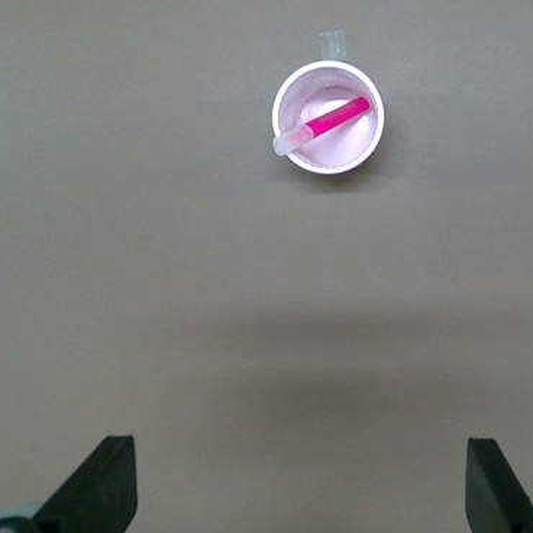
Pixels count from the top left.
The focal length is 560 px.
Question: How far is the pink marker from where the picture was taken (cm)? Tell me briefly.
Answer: I'd estimate 45.9 cm.

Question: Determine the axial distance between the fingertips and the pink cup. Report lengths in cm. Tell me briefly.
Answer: 35.1 cm or so.

